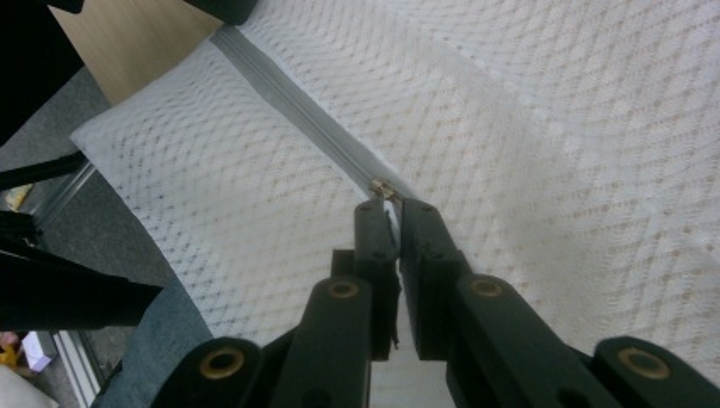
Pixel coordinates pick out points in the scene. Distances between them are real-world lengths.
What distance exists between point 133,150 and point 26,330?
0.806 ft

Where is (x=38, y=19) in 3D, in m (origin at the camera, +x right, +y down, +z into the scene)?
(-0.768, -0.440, 0.879)

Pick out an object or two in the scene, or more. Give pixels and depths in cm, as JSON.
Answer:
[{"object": "zipper", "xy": [279, 94], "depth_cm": 17.8}]

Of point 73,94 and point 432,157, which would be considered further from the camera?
point 73,94

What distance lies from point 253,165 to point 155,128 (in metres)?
0.05

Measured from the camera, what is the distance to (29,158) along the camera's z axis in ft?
3.96

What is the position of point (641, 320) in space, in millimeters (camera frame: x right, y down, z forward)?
(90, 37, 118)

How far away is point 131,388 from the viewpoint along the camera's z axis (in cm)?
22.2

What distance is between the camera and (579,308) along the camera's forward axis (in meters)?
0.12

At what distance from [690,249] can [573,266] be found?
3.4 cm

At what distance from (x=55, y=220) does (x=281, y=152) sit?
51.54 inches

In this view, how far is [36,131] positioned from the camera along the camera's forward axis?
1222 millimetres

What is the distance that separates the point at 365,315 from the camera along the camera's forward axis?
6.3cm

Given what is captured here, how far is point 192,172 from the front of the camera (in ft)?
0.56

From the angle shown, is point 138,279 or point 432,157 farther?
point 138,279

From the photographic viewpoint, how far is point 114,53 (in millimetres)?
230

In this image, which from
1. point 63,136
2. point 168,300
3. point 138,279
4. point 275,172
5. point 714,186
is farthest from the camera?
point 63,136

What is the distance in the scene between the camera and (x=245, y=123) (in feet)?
0.57
